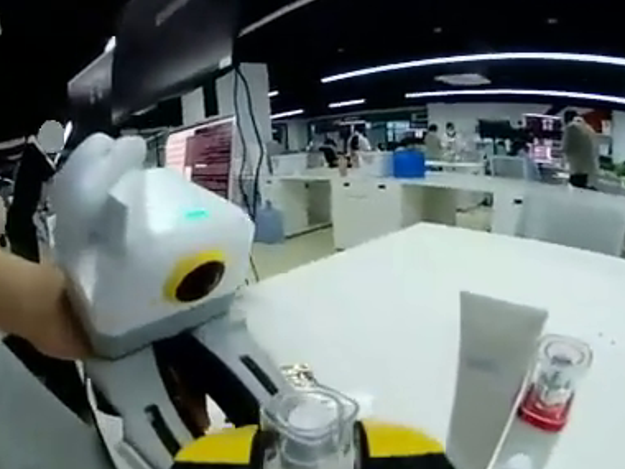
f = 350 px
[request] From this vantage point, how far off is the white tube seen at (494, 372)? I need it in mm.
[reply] From where the picture was taken, the white tube seen at (494, 372) is about 190 mm away.
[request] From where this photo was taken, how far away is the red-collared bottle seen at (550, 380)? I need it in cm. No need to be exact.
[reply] From the lens, the red-collared bottle seen at (550, 380) is about 16 cm away.
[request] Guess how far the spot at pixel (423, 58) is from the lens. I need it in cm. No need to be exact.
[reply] The camera is separated from the spot at pixel (423, 58) by 425 cm.
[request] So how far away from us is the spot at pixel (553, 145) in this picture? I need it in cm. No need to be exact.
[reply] Along the camera's viewing axis, the spot at pixel (553, 145) is 370 cm out.
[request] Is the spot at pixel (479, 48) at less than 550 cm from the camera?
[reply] yes
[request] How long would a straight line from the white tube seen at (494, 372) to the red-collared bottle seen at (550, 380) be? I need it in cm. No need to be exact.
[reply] The Euclidean distance from the white tube seen at (494, 372) to the red-collared bottle seen at (550, 380) measures 4 cm.
